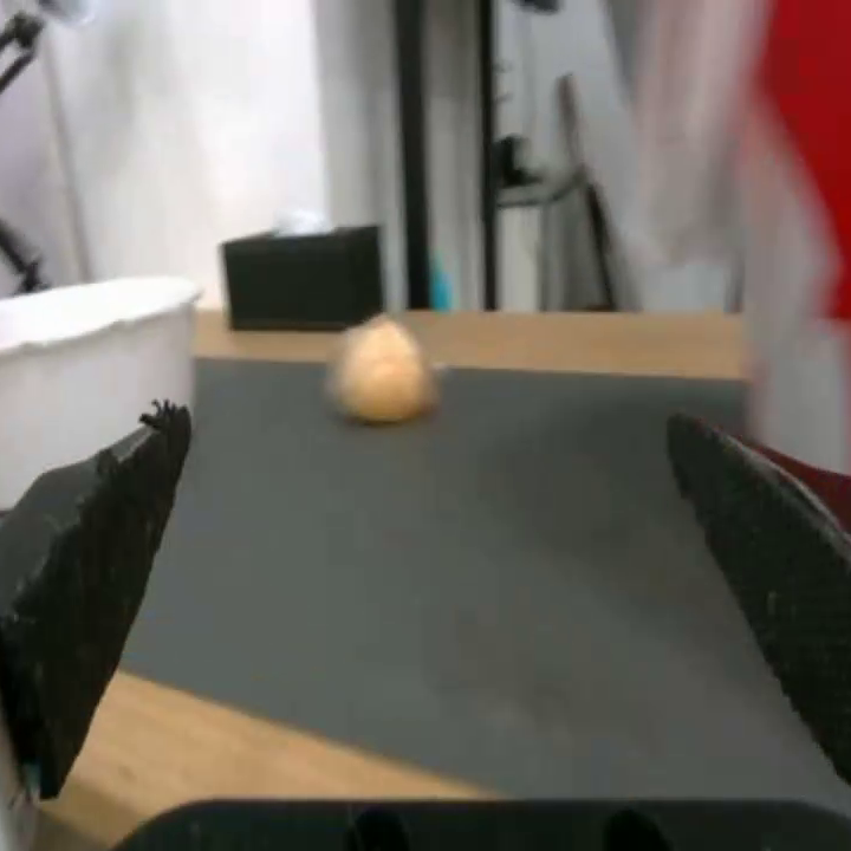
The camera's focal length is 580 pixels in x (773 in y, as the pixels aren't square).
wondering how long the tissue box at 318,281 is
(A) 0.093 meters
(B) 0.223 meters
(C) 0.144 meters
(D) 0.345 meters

B

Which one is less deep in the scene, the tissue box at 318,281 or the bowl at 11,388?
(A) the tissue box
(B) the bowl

B

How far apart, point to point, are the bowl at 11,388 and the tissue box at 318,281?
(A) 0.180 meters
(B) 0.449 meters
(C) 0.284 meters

B

